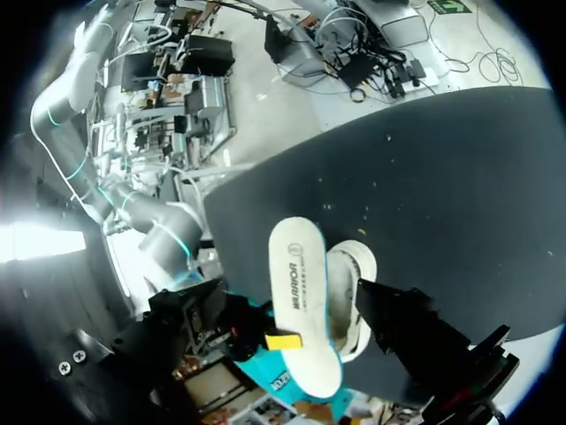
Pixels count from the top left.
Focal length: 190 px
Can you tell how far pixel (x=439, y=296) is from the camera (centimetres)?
roughly 18.3 centimeters
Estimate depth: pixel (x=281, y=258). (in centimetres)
roughly 18.5 centimeters
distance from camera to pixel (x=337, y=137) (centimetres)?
roughly 24.6 centimeters
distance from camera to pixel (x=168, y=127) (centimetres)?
roughly 278.2 centimeters
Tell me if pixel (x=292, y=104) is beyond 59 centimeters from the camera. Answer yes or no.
yes
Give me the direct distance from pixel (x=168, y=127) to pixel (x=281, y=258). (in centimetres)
roughly 390.2 centimeters
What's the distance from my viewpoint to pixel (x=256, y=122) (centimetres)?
roughly 142.6 centimeters
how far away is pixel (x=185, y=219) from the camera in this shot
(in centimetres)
roughly 34.3 centimeters
